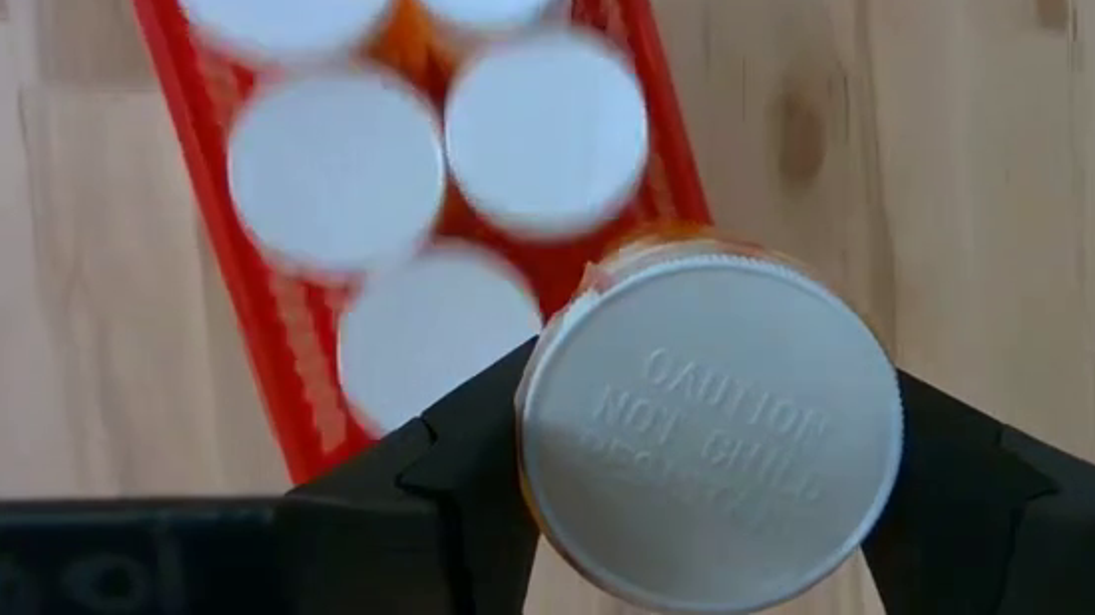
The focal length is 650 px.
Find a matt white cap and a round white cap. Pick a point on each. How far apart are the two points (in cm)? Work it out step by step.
Matt white cap: pixel (337, 156), depth ≈ 13.8 cm
Round white cap: pixel (438, 317), depth ≈ 14.2 cm
Difference across the image ≈ 4.1 cm
Depth difference = 14.2 - 13.8 = 0.4 cm
Straight-line distance = sqrt(difference across the image^2 + depth difference^2) = sqrt(4.1^2 + 0.4^2) = 4.1 cm
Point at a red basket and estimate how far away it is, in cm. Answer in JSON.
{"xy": [287, 307], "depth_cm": 15.1}
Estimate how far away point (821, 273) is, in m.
0.231
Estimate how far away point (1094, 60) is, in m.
0.247
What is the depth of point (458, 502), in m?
0.060
